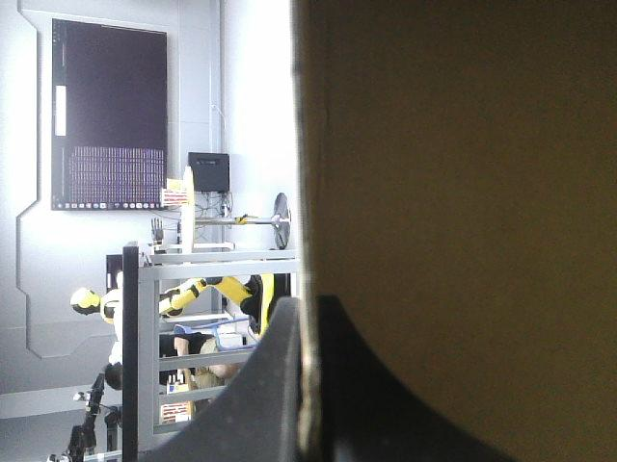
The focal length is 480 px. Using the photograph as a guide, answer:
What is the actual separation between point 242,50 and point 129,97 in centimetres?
113.9

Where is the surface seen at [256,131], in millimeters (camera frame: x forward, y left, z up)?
(3925, 393, 627)

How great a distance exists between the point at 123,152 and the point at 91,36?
108.9 centimetres

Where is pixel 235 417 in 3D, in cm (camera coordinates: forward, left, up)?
(7.0, 1.0, -3.1)

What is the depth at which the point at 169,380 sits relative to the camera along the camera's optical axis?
148.58 inches

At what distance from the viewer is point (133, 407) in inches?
59.75

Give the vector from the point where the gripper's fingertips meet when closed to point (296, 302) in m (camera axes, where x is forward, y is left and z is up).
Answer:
(-0.007, 0.004, 0.009)

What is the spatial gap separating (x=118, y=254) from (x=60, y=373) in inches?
43.87

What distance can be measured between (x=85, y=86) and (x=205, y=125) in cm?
109.8

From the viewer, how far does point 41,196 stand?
4.19m

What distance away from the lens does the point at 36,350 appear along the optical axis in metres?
4.13

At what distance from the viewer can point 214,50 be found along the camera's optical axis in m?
4.65

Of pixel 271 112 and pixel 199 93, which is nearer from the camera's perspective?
pixel 271 112

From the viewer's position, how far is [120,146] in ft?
14.37

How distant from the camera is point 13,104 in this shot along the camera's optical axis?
4180 mm

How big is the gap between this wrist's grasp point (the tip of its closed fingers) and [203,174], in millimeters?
4528

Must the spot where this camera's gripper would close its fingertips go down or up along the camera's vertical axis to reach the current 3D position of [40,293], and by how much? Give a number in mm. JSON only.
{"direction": "down", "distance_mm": 711}

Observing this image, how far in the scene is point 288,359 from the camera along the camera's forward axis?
0.09 m

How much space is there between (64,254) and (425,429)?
4.67m

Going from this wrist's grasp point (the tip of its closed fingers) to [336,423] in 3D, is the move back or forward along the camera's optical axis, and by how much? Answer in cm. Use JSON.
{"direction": "back", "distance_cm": 5.3}

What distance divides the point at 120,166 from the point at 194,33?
4.802ft

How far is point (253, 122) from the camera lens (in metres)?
4.00

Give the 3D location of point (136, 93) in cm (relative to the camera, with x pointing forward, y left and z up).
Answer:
(443.5, 155.4, 105.2)

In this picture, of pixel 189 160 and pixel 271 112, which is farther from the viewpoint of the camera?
pixel 189 160
